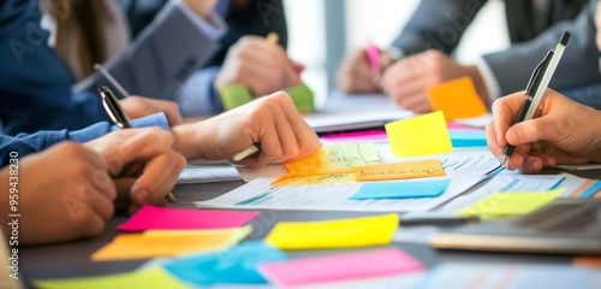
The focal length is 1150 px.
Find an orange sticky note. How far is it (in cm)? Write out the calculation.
Position in the image: (400, 170)
Edges: (355, 174), (442, 169)
Apparent span = √((442 − 355)² + (174 − 169)²) = 87 px
Physical span ≈ 6.8 cm
Depth = focal length × physical span / apparent span = 1150 × 6.8 / 87 = 89.9 cm
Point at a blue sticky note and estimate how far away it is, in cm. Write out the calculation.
Position in the image: (226, 265)
Edges: (170, 272), (286, 257)
Apparent span = √((286 − 170)² + (272 − 257)²) = 117 px
Physical span ≈ 6.8 cm
Depth = focal length × physical span / apparent span = 1150 × 6.8 / 117 = 66.8 cm
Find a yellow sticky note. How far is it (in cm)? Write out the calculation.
Position in the image: (168, 243)
Edges: (91, 255), (249, 233)
Apparent span = √((249 − 91)² + (255 − 233)²) = 160 px
Physical span ≈ 9.9 cm
Depth = focal length × physical span / apparent span = 1150 × 9.9 / 160 = 71.2 cm
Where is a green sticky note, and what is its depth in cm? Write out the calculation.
Position in the image: (510, 204)
Edges: (457, 213), (560, 194)
Apparent span = √((560 − 457)² + (213 − 194)²) = 105 px
Physical span ≈ 6.8 cm
Depth = focal length × physical span / apparent span = 1150 × 6.8 / 105 = 74.5 cm
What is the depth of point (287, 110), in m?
0.924
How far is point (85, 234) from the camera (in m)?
0.748
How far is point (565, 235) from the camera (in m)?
0.662
